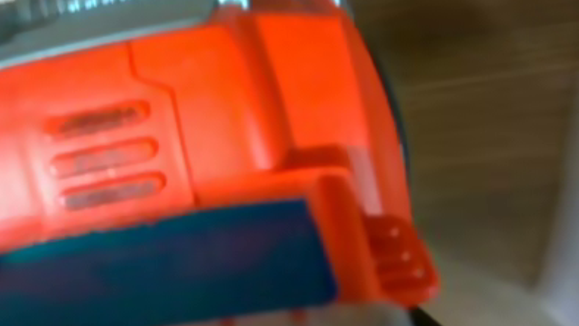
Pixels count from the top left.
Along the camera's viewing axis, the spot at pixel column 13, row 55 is 7.0 centimeters out.
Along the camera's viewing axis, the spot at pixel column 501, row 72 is 14.7 centimeters out.
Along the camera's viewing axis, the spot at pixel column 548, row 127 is 15.7 centimeters out.
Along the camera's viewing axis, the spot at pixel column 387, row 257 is 7.1 centimeters out.
